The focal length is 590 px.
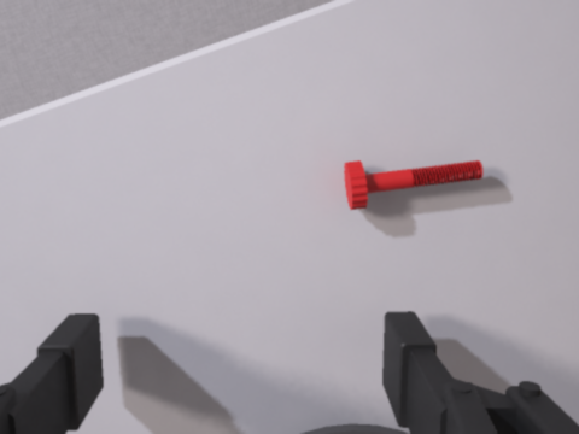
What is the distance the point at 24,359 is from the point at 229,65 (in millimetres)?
115

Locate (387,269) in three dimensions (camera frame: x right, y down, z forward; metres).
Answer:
(0.032, 0.017, 0.189)

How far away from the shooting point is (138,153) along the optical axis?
6.97 inches

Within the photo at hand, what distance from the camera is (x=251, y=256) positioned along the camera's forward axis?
0.610 feet

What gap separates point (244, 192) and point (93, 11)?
0.669 m

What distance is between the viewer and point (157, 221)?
0.597 feet

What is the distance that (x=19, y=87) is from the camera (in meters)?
0.769

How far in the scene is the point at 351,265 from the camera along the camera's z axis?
0.618ft

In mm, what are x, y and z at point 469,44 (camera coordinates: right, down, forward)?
(53, -51, 175)

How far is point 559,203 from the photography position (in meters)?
0.187

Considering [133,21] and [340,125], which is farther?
[133,21]

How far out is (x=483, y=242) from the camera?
0.189 m

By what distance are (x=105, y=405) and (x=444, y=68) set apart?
15.3cm

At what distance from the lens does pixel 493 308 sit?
19.4cm

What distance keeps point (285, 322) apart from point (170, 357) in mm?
39

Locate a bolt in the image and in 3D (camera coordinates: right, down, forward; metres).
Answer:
(403, 179), at (0.033, -0.011, 0.173)
